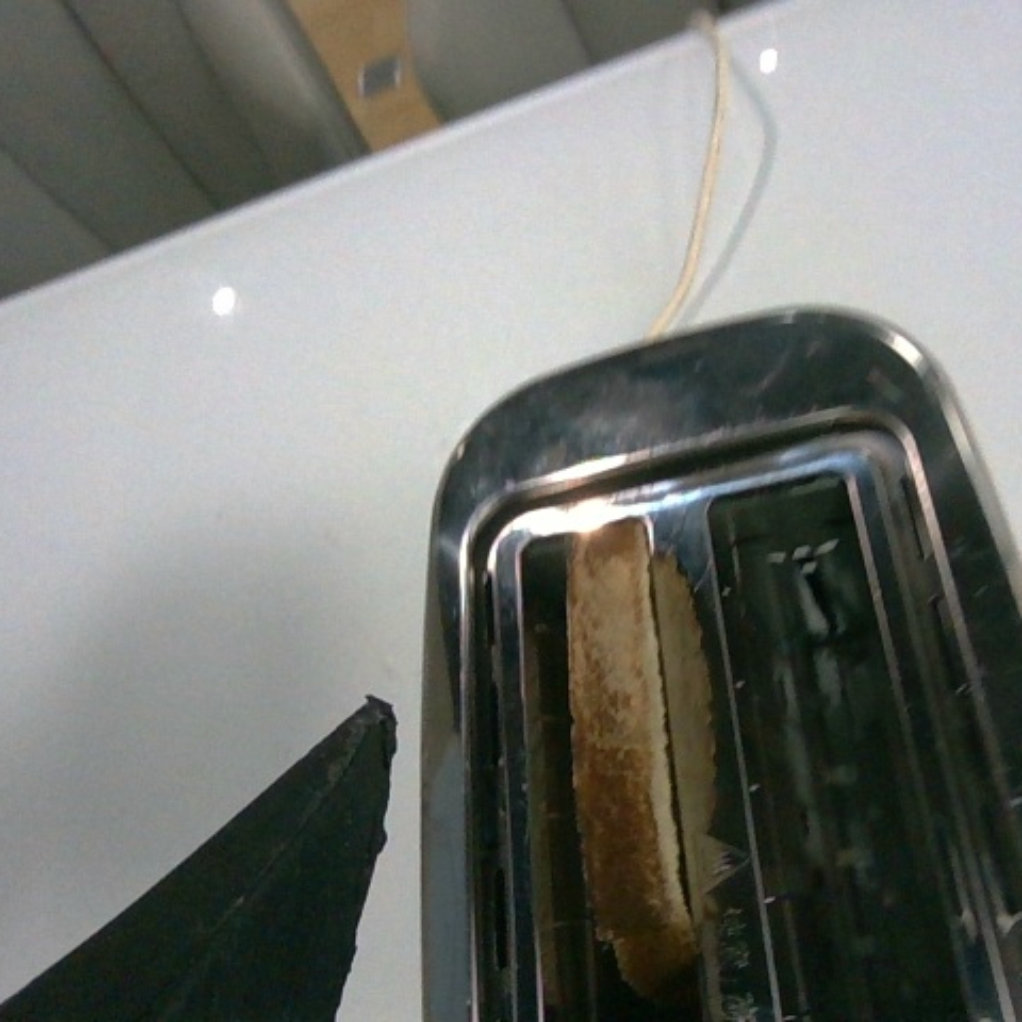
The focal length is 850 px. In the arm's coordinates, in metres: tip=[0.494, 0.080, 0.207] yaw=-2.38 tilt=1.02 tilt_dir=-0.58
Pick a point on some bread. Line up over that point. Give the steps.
Bread: pixel (631, 612)
Spot straight below the gripper: (889, 873)
Gap right in the picture ≈ -0.031 m
Gap up in the picture ≈ 0.037 m
Picture right, in the arm's axes = (cos(yaw), sin(yaw)) = (cos(-2.38), sin(-2.38)) = (-0.724, -0.690)
Picture up, in the arm's axes = (-sin(yaw), cos(yaw)) = (0.690, -0.724)
Move = gap right · picture right + gap up · picture up = -0.031 · (-0.724, -0.690) + 0.037 · (0.690, -0.724) = (0.048, -0.005) m
Goal = tip + move = (0.494, 0.080) + (0.048, -0.005) = (0.542, 0.075) m
Distance to move = √(0.048² + (-0.005)²) = 0.048 m
Lined up to begin with (within 0.02 m)? 0.048 ≥ 0.02, so no
